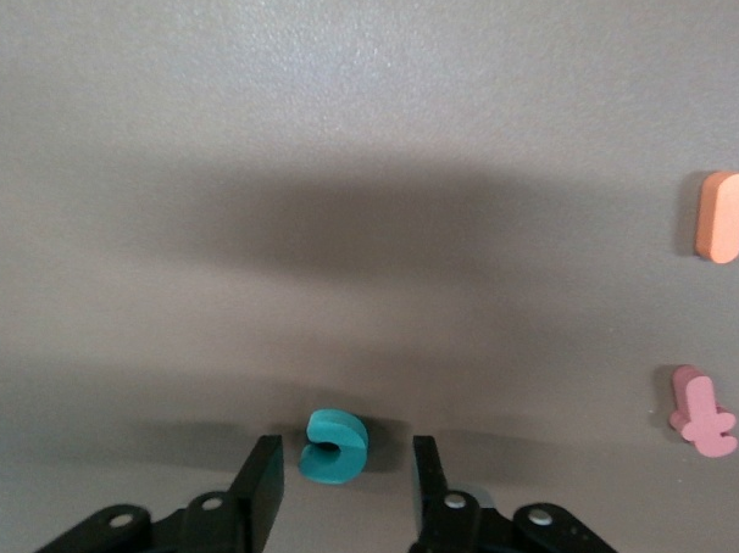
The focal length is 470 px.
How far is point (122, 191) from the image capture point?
5.28 inches

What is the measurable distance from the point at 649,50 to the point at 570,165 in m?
0.034

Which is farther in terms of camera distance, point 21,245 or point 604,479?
point 604,479

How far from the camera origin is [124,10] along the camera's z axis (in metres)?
0.120

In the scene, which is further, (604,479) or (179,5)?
(604,479)

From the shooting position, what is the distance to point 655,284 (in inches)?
5.62

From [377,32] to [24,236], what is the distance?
0.379ft

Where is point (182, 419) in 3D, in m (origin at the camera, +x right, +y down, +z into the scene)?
(-0.062, 0.048, 0.156)

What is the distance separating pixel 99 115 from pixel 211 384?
0.085m

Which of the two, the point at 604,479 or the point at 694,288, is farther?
the point at 604,479

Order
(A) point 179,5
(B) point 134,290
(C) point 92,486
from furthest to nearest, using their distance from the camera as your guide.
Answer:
(C) point 92,486
(B) point 134,290
(A) point 179,5

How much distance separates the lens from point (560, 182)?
0.438 ft

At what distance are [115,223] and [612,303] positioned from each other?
0.151 meters

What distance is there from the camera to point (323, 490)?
165 mm

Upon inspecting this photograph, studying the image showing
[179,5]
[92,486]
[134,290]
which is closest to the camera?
[179,5]

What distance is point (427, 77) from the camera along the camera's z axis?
0.411ft

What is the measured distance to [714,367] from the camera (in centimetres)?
15.1

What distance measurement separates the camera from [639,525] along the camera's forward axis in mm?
170

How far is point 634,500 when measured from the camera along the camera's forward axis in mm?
167

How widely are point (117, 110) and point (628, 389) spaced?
6.92 inches

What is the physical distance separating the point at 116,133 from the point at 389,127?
74mm

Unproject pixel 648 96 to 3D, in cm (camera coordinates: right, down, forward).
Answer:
(7.6, -4.9, 12.7)

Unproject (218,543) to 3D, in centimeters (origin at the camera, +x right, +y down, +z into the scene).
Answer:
(-3.0, 5.4, 9.4)
